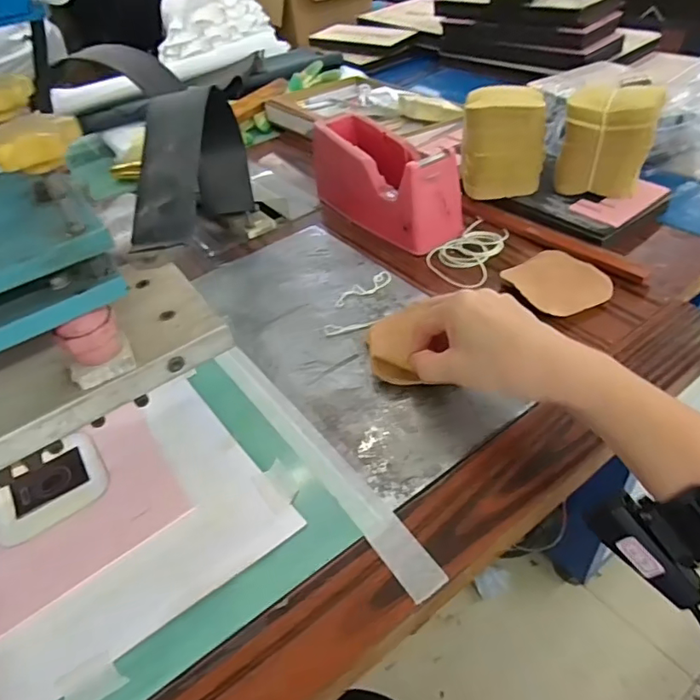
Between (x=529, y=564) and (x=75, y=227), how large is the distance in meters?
1.06

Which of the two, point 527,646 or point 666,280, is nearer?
point 666,280

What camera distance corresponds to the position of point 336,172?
2.026 feet

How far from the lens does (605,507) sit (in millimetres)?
332

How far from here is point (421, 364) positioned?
1.265 ft

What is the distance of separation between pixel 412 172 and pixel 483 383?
0.846 ft

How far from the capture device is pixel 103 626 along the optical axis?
31.1 cm

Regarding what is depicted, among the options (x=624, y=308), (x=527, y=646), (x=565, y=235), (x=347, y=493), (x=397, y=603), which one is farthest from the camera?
(x=527, y=646)

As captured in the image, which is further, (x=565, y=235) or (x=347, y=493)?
(x=565, y=235)

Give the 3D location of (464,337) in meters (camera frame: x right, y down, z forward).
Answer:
(0.075, -0.008, 0.352)

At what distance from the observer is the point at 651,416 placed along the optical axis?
0.30 metres

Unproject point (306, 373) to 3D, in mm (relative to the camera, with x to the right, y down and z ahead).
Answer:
(-37, 20, 455)

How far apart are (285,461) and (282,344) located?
0.426 feet

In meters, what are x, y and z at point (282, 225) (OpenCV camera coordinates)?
(-0.081, -0.150, 0.645)

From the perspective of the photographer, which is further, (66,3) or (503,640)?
(66,3)

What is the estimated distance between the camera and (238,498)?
369 mm

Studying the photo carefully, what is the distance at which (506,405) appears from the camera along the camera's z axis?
413 mm

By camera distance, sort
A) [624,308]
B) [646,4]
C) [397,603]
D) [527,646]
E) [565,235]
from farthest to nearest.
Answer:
[646,4]
[527,646]
[565,235]
[624,308]
[397,603]

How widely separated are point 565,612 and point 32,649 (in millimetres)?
952

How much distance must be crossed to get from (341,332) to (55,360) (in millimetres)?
236

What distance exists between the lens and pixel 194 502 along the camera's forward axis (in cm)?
36.8

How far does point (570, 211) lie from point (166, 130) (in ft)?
1.33

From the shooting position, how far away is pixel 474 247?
0.56 metres
